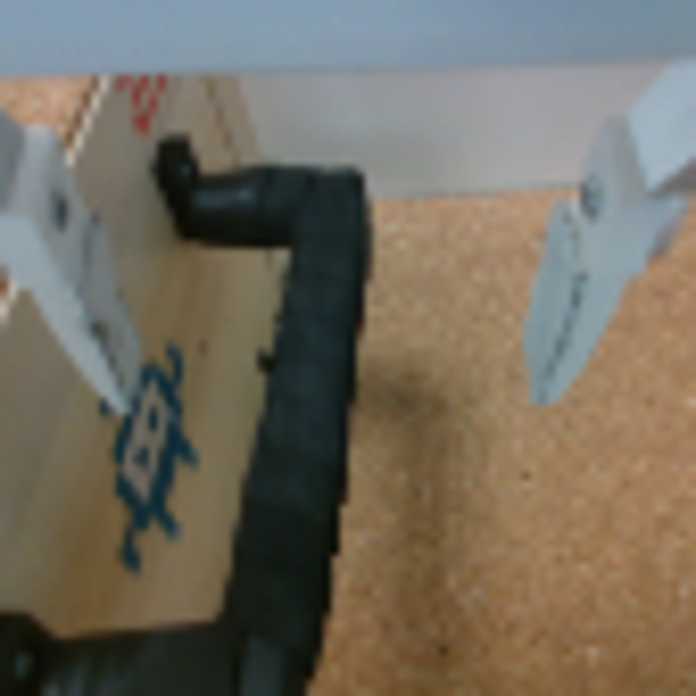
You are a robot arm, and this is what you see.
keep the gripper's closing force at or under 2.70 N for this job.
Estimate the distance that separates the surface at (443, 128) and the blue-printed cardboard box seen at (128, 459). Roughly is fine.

29 cm

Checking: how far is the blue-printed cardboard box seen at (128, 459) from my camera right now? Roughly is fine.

31 cm

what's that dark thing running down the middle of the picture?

a black bent bar, like a handle

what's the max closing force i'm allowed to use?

2.70 N

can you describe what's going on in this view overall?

a gripper with two pale grey jaws is held open over a speckled, cork-like brown surface. between the jaws is a black, bent bar that looks like a handle, next to a light wood-coloured box with blue and red markings. a plain whitish panel sits behind them.

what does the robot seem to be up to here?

probably reaching to grasp something between its open jaws

